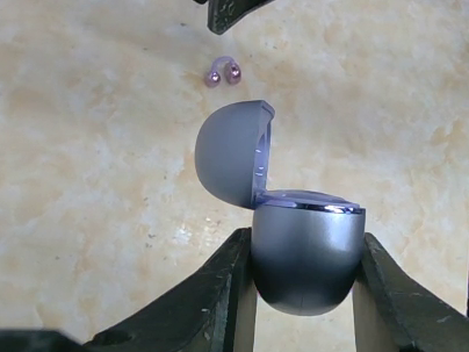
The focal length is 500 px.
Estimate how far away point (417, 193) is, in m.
0.454
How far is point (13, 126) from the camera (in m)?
0.352
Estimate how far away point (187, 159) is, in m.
0.389
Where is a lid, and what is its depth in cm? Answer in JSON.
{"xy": [235, 131], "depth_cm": 11.8}
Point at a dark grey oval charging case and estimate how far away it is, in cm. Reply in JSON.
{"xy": [307, 230], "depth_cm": 11.1}
